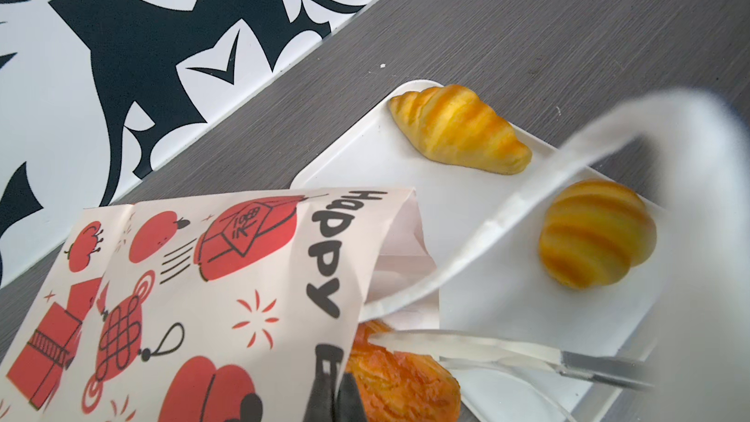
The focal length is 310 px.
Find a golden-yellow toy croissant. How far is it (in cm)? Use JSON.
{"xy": [599, 226], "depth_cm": 22.6}
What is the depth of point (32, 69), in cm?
30.6
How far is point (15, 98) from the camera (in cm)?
31.0
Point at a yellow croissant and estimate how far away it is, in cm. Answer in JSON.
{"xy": [448, 123], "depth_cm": 29.4}
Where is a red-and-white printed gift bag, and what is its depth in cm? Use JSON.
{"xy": [147, 398], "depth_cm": 12.4}
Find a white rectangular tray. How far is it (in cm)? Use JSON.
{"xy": [503, 300], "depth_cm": 25.8}
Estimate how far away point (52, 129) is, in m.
0.342
